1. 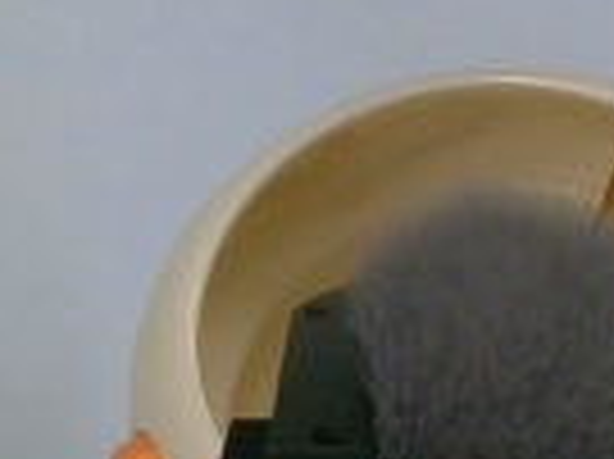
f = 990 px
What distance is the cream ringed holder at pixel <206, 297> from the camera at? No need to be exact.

Somewhere near 0.14 meters.

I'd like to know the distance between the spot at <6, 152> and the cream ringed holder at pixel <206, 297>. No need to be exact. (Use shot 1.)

approx 0.19 meters

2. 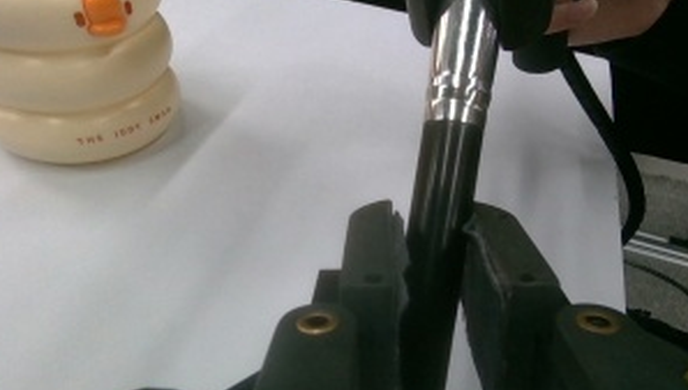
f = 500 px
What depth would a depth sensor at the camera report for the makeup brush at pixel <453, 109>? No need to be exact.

Its depth is about 0.09 meters.

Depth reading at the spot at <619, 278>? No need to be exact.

Its depth is about 0.25 meters.

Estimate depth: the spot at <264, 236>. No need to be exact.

Looks like 0.25 meters.

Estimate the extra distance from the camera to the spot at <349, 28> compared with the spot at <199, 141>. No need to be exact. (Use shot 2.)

Approximately 0.14 meters.

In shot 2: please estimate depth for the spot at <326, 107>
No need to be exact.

It's 0.35 meters away.

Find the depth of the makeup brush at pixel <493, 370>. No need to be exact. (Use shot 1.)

Roughly 0.07 meters from the viewpoint.

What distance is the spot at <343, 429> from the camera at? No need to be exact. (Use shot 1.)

Estimated at 0.08 meters.

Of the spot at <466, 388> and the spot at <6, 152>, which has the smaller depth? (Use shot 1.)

The spot at <466, 388>.

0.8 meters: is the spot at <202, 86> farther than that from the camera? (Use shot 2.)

no

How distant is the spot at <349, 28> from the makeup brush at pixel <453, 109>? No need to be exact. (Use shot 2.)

approx 0.38 meters

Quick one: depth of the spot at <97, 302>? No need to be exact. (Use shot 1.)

Estimated at 0.26 meters.

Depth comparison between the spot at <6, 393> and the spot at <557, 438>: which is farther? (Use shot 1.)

The spot at <6, 393> is further.

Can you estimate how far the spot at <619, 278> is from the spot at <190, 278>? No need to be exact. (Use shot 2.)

Approximately 0.21 meters.

